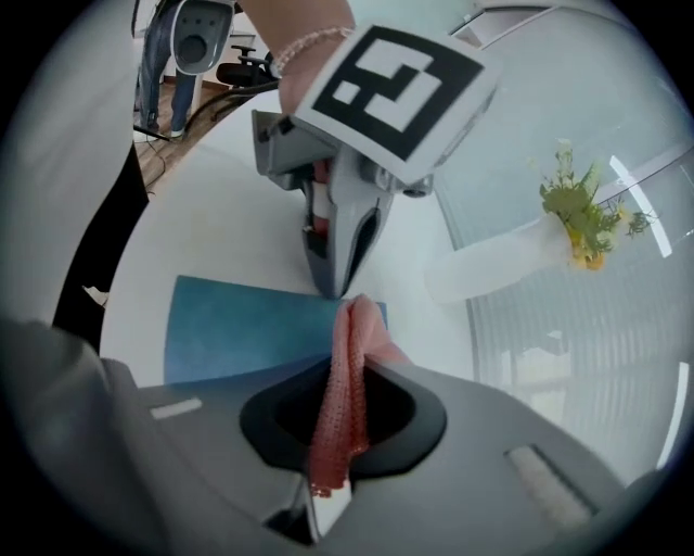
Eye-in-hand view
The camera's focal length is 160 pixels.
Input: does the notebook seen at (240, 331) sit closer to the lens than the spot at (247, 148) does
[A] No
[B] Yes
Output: [B] Yes
